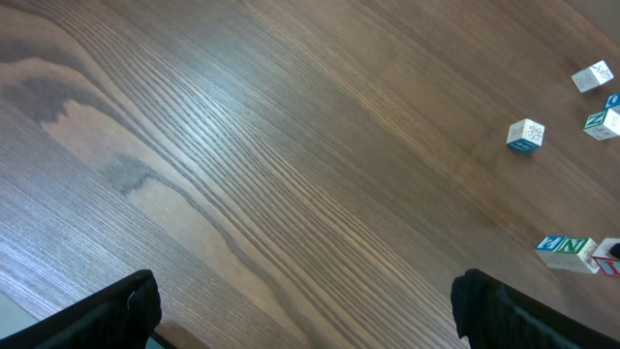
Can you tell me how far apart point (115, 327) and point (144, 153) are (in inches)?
12.81

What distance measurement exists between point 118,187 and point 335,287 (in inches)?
10.73

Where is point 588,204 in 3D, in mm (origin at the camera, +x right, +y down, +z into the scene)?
(398, 41, 446)

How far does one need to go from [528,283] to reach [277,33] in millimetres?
467

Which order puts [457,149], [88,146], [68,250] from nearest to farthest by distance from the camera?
[68,250]
[88,146]
[457,149]

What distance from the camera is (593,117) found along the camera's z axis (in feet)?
1.514

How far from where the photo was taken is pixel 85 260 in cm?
33.3

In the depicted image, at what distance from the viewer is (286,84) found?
15.92 inches

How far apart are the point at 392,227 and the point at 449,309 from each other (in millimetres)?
123

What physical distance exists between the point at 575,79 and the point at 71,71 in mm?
699

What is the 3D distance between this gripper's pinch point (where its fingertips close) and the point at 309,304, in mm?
290

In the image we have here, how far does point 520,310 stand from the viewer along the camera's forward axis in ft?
0.225

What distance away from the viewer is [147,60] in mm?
381

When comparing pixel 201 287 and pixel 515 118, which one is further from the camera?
pixel 515 118

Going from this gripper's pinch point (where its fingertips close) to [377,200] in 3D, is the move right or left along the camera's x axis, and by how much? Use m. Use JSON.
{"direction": "right", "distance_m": 0.084}

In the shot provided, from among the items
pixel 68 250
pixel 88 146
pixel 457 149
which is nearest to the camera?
pixel 68 250

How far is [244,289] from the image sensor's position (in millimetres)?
353

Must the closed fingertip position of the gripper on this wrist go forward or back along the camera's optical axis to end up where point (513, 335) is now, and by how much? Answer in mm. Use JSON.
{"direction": "back", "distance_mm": 24}

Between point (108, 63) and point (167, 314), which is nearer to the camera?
point (167, 314)

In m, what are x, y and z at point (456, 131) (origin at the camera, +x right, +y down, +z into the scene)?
(0.201, -0.061, 0.433)

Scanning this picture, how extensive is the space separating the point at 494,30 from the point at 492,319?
1.731ft

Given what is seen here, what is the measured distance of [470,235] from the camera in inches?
16.08

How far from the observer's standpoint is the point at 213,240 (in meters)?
0.357

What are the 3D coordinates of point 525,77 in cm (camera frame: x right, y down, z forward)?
(32.3, -14.8, 46.9)

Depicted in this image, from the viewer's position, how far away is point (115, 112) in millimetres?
364

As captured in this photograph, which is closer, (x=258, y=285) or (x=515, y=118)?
(x=258, y=285)

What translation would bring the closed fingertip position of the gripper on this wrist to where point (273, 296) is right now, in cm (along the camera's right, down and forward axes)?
(-4.2, 10.4, 26.2)
